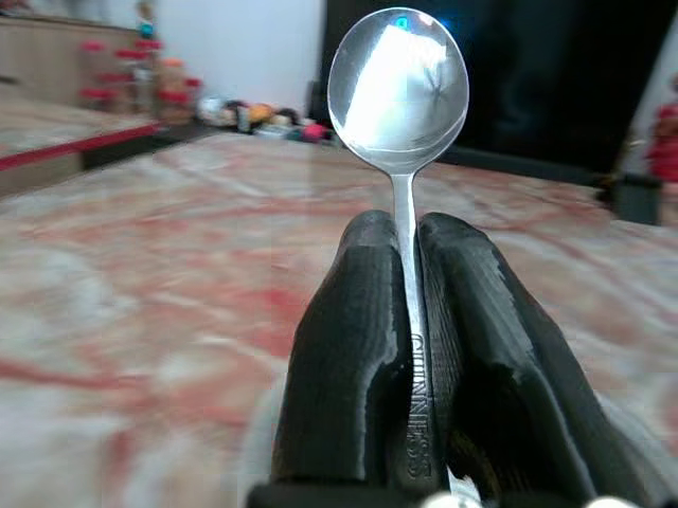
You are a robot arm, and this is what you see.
Operator: Say the depth of the metal spoon at (399, 95). In inches, please.
Robot: 5
Operator: I want to know how far pixel (185, 251) is from the camera. In inches, please.
Robot: 16
Operator: Report the depth value at pixel (6, 318). In inches, please.
Robot: 12
